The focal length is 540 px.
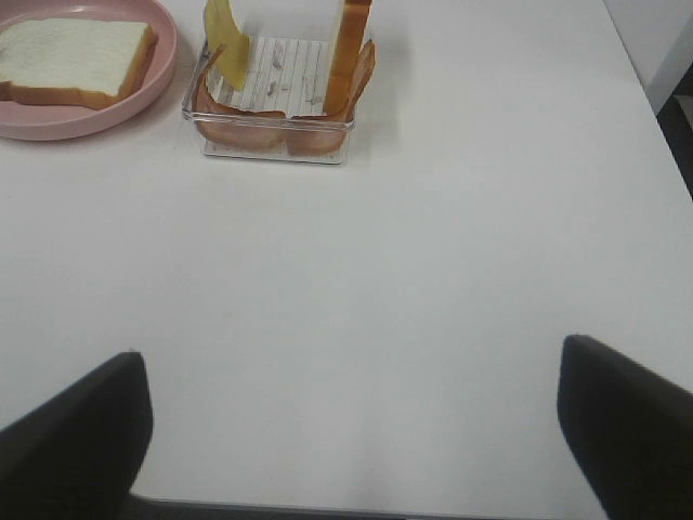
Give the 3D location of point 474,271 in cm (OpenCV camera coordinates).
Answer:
(9.4, 2.3, 39.5)

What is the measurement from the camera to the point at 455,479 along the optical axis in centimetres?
31.0

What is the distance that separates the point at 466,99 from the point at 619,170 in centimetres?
14.7

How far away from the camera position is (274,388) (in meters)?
0.335

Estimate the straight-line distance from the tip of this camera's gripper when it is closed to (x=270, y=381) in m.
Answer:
0.229

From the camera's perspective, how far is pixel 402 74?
52.6cm

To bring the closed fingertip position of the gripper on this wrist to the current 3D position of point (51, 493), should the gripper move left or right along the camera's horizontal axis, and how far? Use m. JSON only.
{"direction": "left", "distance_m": 0.045}

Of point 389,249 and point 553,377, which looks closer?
point 553,377

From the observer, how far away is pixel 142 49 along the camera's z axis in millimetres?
499

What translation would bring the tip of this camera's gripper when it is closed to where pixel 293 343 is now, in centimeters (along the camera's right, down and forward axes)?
(-3.4, 3.7, 23.3)

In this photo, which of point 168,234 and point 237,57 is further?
point 237,57

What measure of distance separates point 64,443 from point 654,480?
3.74 inches

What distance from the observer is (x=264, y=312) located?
14.38 inches

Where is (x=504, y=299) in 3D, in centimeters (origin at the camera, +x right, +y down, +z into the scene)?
(11.1, 4.2, 38.2)

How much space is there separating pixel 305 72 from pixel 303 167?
0.125 metres

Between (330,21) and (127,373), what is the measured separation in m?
0.530

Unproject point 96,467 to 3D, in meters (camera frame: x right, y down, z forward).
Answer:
(-0.044, 0.040, 0.097)

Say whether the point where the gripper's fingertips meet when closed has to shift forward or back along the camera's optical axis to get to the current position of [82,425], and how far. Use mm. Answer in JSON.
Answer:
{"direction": "back", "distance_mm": 28}

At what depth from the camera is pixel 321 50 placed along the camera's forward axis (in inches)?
21.28

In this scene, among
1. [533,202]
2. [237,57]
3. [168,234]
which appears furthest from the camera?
[237,57]

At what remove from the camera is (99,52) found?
19.12 inches

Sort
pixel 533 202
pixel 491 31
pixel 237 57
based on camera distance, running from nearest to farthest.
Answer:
pixel 533 202 < pixel 237 57 < pixel 491 31

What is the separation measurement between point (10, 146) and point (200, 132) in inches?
6.08

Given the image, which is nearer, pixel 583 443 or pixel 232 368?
pixel 583 443

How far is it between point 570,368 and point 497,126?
40.5cm

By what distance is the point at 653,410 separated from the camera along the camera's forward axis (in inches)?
3.47

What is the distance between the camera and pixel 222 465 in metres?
0.308
